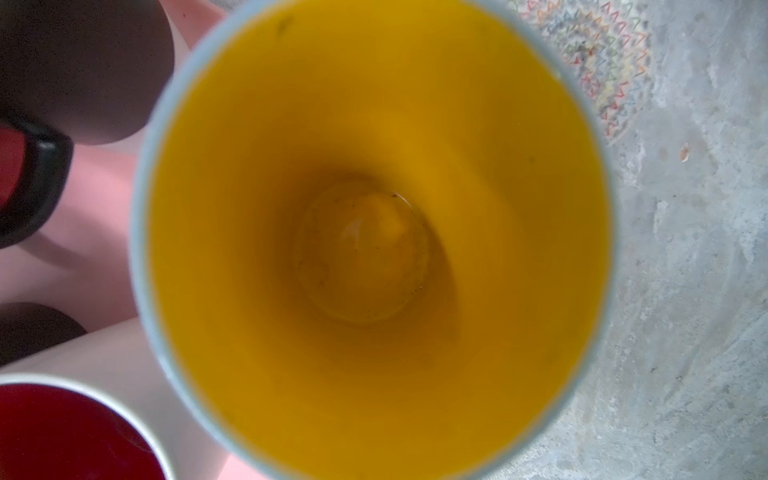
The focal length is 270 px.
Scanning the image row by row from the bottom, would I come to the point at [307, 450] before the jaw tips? yes
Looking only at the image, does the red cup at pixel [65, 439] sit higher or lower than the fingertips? lower
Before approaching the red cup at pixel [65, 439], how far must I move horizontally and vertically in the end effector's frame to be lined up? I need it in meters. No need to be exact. left 0.14, then down 0.04
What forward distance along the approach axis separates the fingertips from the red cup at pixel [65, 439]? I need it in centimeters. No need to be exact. 2
